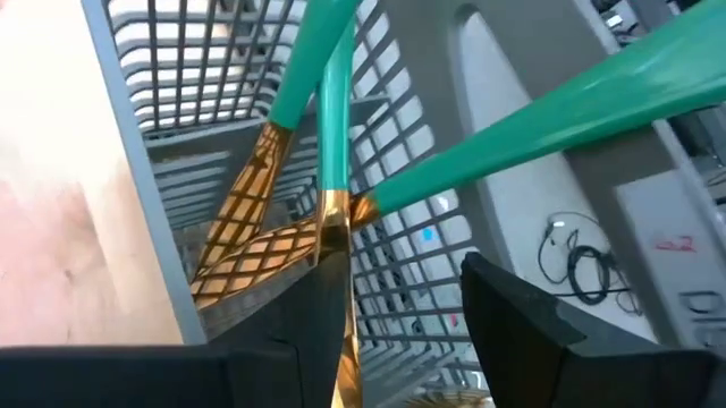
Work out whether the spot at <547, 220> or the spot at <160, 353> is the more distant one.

My answer is the spot at <547, 220>.

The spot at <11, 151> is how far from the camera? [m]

Approximately 0.190 meters.

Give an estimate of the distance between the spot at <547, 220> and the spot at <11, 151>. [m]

Around 1.793 meters, point to point.

